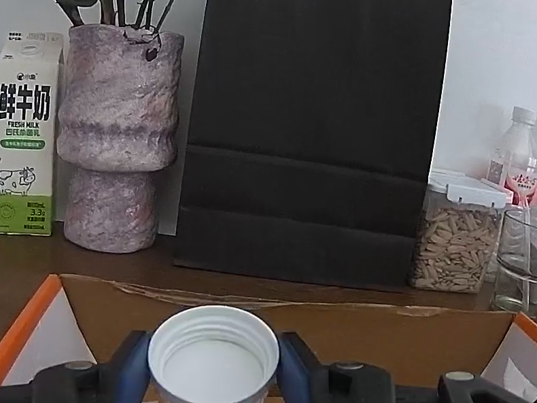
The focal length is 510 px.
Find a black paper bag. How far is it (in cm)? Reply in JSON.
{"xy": [319, 71], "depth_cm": 49.0}
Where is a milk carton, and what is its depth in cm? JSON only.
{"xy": [28, 65], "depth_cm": 51.4}
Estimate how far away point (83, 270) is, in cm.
50.4
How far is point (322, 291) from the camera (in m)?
0.523
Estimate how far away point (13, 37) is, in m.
0.528
